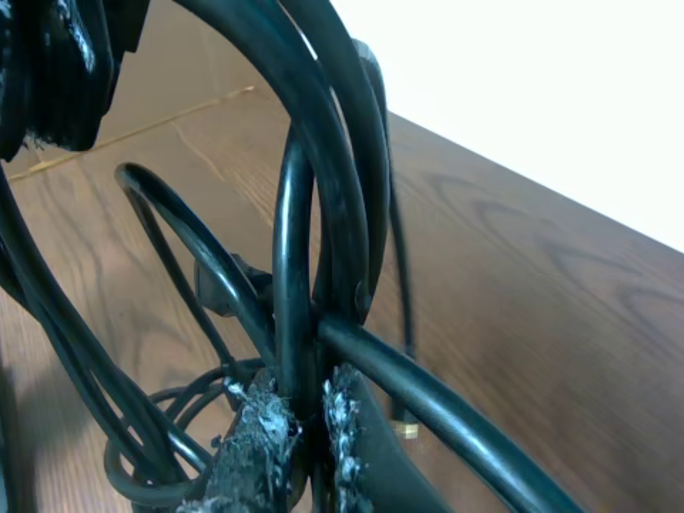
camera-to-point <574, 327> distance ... 0.518 m.
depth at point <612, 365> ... 0.483 m.
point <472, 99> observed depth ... 0.731 m.
